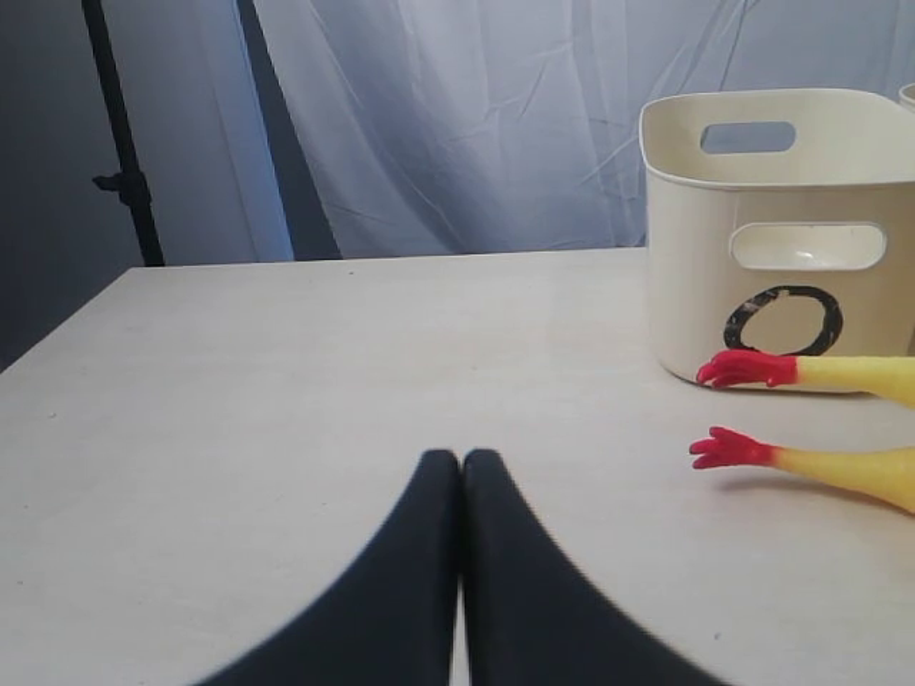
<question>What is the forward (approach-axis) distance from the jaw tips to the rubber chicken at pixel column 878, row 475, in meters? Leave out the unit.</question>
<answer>0.200</answer>
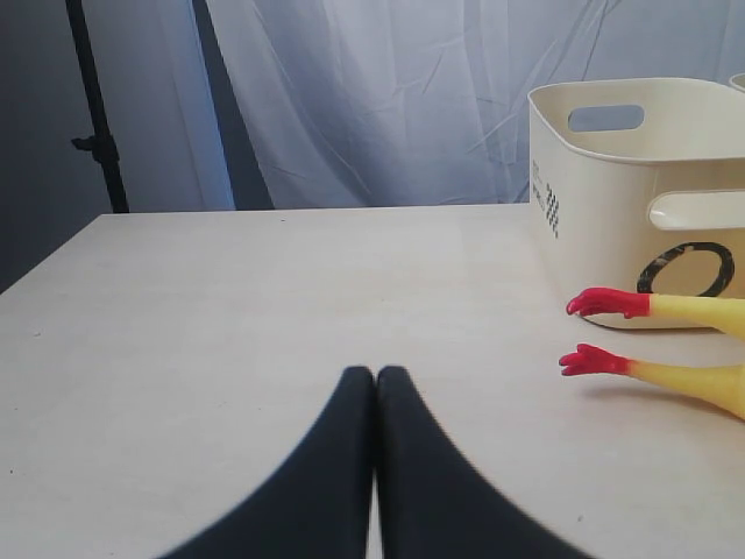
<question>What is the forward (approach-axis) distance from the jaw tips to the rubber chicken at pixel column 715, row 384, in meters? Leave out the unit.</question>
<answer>0.200</answer>
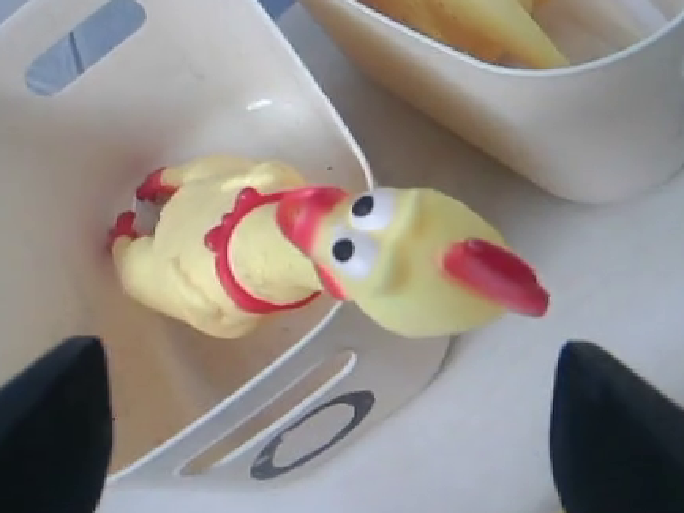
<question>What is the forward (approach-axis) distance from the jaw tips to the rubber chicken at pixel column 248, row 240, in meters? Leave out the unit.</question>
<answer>0.155</answer>
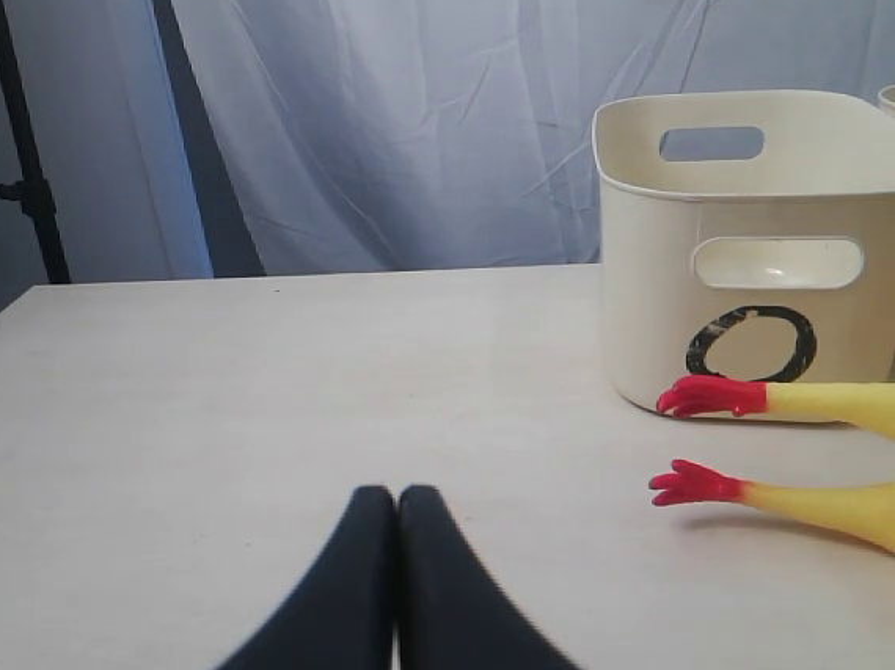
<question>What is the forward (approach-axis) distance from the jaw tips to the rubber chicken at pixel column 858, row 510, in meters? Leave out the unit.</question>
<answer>0.199</answer>
